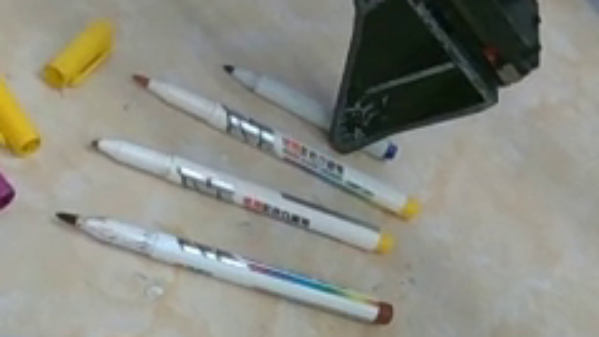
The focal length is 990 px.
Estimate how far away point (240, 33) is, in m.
0.466
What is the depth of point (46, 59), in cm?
40.1
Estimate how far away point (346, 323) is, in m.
0.382
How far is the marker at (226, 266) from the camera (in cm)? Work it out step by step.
Actual span ≈ 13.5 cm
Edges: (56, 216), (391, 315)
Span in pixels = √((391 - 56)² + (315 - 216)²) = 349 px
Depth = focal length × actual span / span in pixels = 990 × 13.5 / 349 = 38.3 cm
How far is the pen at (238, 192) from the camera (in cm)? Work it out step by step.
Actual span ≈ 13.1 cm
Edges: (93, 144), (394, 244)
Span in pixels = √((394 - 93)² + (244 - 144)²) = 317 px
Depth = focal length × actual span / span in pixels = 990 × 13.1 / 317 = 40.9 cm
